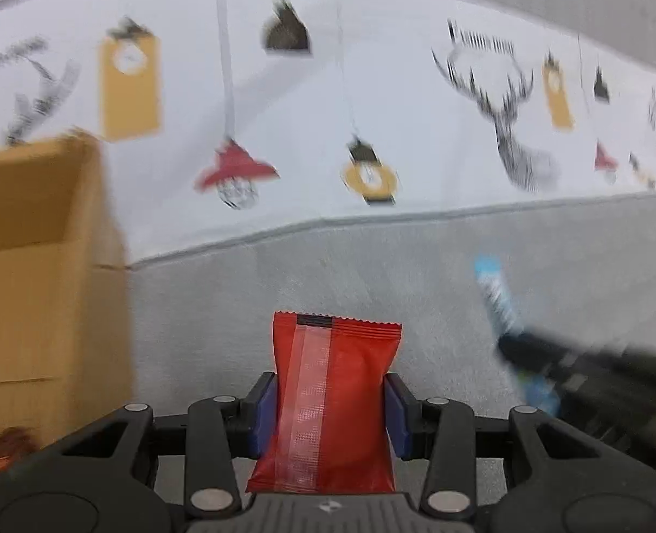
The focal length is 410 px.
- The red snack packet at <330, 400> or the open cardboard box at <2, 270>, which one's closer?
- The red snack packet.
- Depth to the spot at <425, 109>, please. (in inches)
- 17.8 in.
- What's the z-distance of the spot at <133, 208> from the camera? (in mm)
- 346 mm.
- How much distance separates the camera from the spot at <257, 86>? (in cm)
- 38.0 cm.
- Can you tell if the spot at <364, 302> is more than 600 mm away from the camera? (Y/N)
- N.
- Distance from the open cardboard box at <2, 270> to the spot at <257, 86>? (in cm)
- 30.1 cm.
